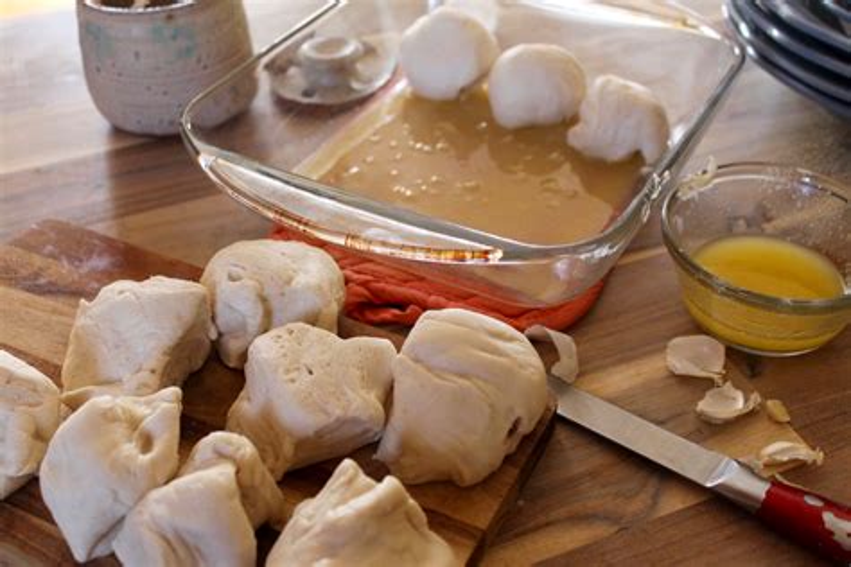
> Give me the width of the dough ball located at <460, 399>, please.
about 0.060 m
